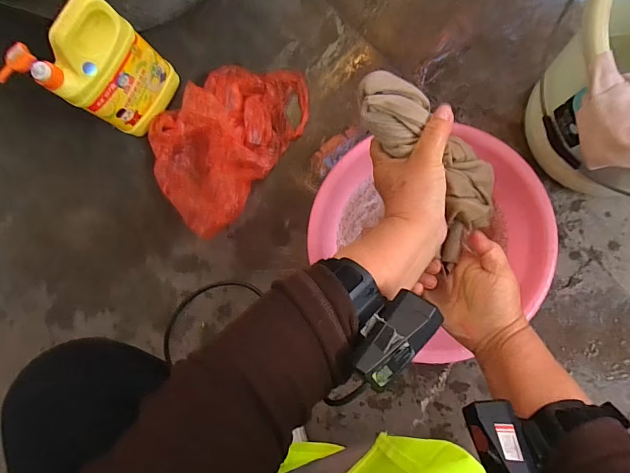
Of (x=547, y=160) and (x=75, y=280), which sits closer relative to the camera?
(x=547, y=160)

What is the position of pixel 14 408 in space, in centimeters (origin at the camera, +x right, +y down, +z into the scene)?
(-27.2, 15.5, 33.8)

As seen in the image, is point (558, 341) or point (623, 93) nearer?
point (623, 93)

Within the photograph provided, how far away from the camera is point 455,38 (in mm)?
685

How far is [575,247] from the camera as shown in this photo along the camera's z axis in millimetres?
621

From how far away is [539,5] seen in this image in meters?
0.667

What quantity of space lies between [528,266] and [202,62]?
66.0 centimetres

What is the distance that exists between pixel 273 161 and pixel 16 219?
0.547 metres

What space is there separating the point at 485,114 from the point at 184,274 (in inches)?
24.39

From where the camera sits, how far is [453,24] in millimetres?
687

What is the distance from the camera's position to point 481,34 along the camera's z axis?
0.685 m

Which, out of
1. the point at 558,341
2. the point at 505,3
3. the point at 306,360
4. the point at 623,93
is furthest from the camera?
the point at 505,3

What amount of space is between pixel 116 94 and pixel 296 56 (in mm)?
311

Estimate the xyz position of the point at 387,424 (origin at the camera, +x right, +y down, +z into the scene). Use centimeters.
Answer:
(12.4, 32.0, 63.8)

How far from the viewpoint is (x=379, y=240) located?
29.7cm

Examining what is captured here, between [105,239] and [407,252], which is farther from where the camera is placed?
[105,239]

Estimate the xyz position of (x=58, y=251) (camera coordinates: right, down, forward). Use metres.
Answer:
(-0.507, 0.030, 0.741)

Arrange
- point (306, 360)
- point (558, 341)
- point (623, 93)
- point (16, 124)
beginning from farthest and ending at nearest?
point (16, 124)
point (558, 341)
point (623, 93)
point (306, 360)

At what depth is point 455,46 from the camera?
0.685 metres

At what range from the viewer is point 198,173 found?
0.692 m

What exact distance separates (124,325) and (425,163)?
2.133 feet

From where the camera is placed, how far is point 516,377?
308 mm

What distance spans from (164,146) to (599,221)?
76.5cm
